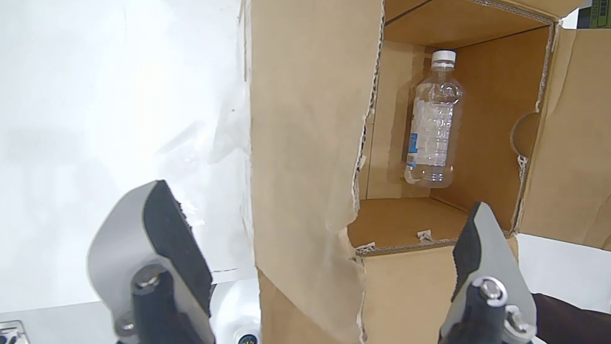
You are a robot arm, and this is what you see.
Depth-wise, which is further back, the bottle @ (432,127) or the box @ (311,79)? bottle
